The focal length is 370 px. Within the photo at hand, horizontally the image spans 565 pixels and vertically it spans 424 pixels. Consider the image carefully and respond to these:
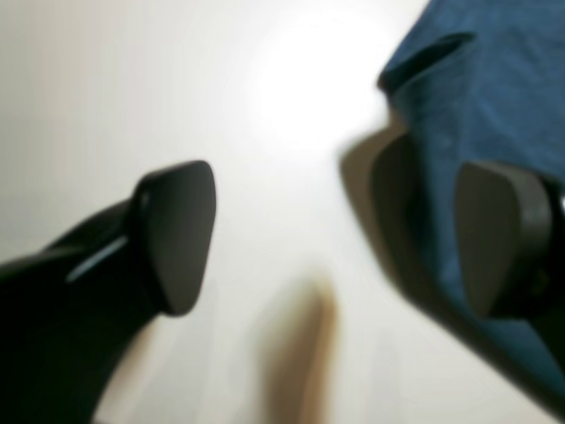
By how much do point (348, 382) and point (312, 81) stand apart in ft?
0.467

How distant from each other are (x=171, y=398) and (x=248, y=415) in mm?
32

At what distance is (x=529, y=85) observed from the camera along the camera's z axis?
7.99 inches

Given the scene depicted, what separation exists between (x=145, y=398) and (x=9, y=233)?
3.13 inches

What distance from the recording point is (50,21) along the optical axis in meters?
0.161

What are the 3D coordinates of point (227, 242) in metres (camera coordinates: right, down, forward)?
(-0.023, 0.013, 0.165)

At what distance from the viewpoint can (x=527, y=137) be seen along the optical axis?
20.0 cm

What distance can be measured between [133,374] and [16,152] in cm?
9.5

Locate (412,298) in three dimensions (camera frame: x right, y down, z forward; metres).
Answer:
(0.065, 0.043, 0.177)

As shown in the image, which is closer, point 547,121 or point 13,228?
point 13,228

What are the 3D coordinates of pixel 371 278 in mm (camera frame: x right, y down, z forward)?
(43, 32, 174)

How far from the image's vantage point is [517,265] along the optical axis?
0.065m

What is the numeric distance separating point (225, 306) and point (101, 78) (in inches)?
4.19

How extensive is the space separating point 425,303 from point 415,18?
0.153m

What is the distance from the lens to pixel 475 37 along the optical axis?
0.638 feet

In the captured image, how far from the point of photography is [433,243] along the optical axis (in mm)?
176

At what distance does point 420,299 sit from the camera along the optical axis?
178mm

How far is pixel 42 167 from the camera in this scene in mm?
155

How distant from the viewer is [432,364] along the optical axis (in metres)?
0.175
